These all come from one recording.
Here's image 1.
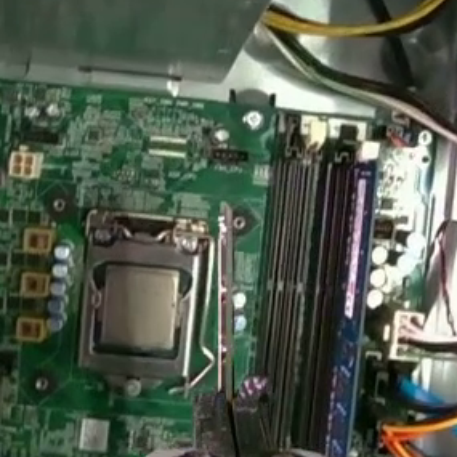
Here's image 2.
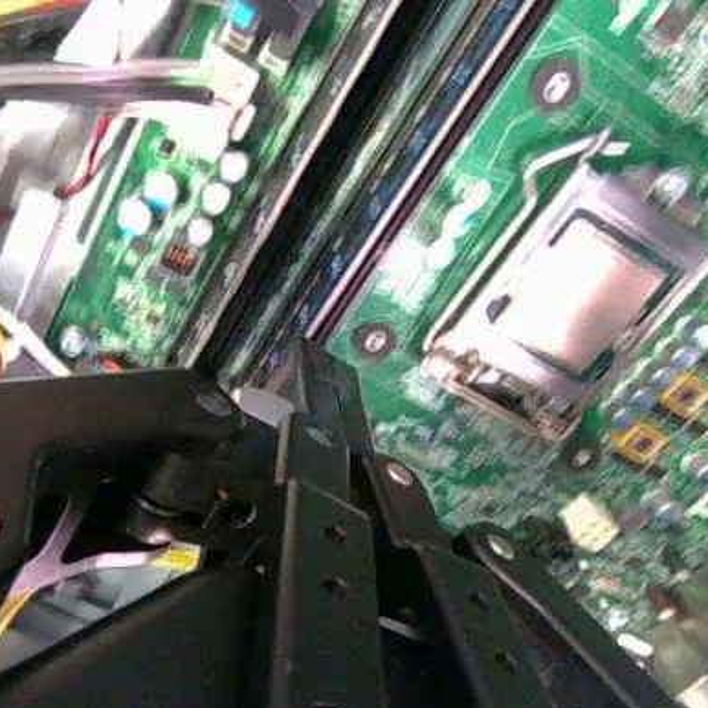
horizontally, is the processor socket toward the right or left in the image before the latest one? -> left
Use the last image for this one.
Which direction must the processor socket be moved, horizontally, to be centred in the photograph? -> left
